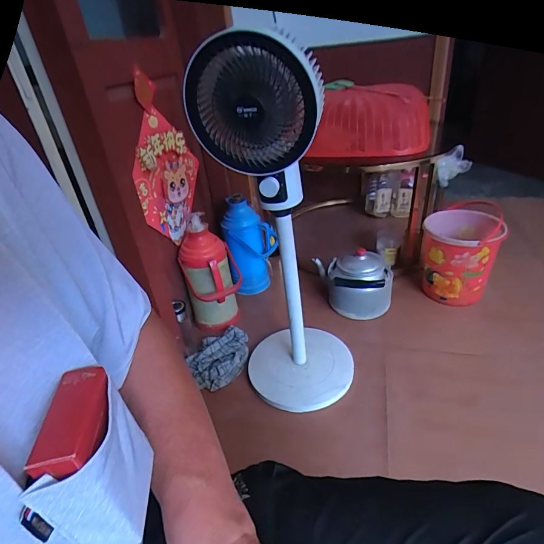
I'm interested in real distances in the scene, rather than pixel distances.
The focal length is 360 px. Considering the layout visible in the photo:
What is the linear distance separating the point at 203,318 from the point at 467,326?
0.857m

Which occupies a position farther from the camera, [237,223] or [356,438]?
[237,223]

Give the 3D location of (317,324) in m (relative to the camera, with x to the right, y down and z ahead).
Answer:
(0.146, 0.170, 1.164)

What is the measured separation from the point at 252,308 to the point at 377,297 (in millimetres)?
468

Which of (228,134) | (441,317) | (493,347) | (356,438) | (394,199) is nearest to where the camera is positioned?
(228,134)

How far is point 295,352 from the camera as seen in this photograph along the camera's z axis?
99.3 cm

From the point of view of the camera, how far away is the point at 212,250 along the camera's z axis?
43.18 inches

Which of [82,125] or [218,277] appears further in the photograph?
[218,277]

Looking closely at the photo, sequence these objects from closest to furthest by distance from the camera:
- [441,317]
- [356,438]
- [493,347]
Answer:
[356,438], [493,347], [441,317]

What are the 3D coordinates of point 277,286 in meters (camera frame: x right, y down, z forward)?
(0.023, 0.056, 1.405)

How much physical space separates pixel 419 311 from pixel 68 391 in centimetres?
120.2

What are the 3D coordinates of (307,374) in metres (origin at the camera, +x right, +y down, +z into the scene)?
(0.099, 0.285, 1.002)

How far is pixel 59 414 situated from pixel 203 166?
110.8cm

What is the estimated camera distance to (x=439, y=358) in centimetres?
105.4

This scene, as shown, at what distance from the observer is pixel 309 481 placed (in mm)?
373

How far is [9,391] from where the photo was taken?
0.596 feet

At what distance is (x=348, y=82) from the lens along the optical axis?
1.306m

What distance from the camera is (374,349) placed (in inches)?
43.41

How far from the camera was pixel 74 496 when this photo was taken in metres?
0.169

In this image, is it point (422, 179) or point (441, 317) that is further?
point (422, 179)

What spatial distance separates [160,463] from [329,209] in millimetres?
1800

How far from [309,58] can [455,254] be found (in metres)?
0.834

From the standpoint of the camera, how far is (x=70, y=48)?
607 mm
